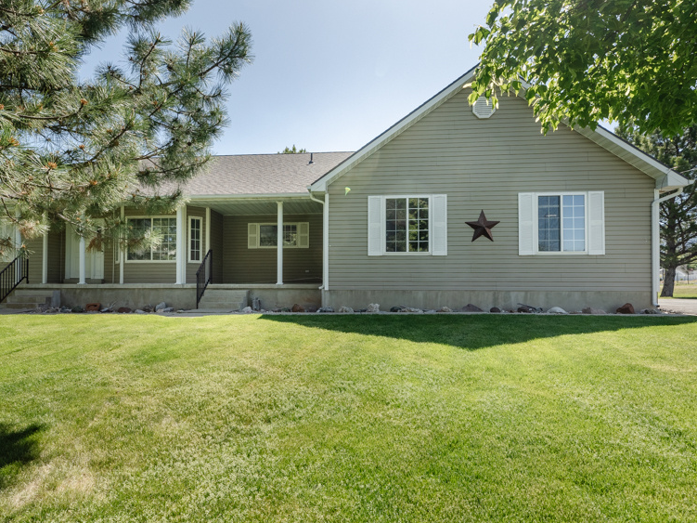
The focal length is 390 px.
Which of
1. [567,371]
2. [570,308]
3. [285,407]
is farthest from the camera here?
[570,308]

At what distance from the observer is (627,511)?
7.73 ft

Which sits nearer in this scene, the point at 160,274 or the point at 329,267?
the point at 329,267

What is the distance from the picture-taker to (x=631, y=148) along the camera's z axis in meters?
9.88

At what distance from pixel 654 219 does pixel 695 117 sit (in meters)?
6.99

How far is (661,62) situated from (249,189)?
9878mm

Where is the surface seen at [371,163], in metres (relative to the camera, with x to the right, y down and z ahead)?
(0.54, -2.54, 10.47)

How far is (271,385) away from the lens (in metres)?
4.17

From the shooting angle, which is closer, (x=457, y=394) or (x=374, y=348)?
(x=457, y=394)

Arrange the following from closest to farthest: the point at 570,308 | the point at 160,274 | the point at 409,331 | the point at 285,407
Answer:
1. the point at 285,407
2. the point at 409,331
3. the point at 570,308
4. the point at 160,274

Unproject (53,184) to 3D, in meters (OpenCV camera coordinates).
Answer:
(-2.56, -0.66, 3.14)

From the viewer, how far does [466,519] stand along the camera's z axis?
2.24m

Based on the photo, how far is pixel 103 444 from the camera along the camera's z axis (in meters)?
2.95

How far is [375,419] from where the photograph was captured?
3.44 meters

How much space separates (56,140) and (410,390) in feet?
14.0

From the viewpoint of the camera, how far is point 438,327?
7.27 metres

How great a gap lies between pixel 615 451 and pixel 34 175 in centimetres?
490

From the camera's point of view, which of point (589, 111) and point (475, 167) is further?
point (475, 167)

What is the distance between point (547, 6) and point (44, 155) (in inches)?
196

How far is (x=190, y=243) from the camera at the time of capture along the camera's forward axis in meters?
12.4

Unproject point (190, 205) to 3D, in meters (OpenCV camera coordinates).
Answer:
(-5.20, -1.80, 12.28)

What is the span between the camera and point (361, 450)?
294cm

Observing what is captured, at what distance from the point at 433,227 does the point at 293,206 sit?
496 centimetres
